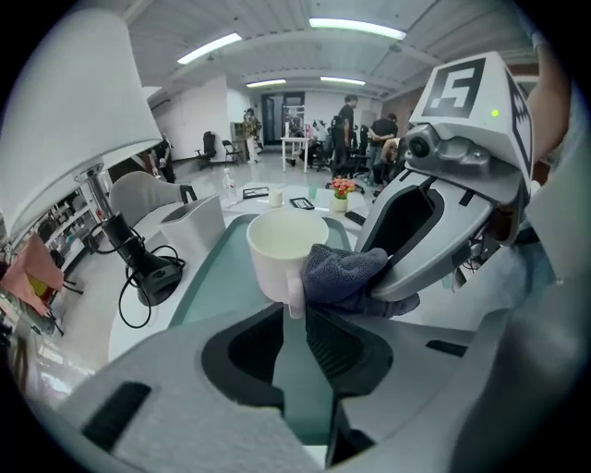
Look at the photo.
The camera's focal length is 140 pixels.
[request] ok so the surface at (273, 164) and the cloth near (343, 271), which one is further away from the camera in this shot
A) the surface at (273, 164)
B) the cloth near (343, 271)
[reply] A)
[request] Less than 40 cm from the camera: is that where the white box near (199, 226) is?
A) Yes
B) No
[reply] A)
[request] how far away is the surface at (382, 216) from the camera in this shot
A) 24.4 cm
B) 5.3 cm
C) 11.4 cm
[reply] C)
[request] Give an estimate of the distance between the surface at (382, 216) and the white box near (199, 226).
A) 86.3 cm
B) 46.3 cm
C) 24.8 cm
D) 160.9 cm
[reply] C)
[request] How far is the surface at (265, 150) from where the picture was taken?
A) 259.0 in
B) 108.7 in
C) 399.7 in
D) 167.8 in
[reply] D)
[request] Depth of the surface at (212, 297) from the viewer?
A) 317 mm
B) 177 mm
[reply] B)
